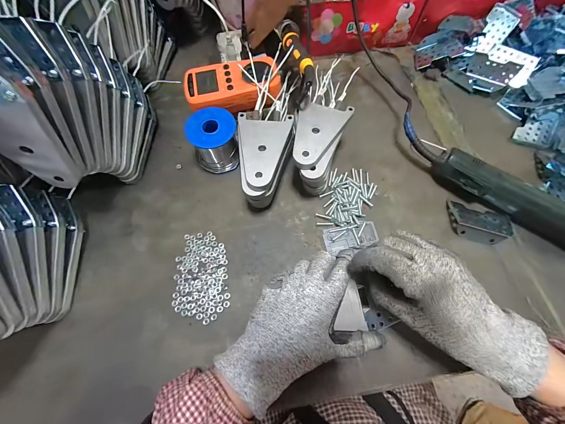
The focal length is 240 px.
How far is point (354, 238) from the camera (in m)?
0.309
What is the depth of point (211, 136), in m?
0.302
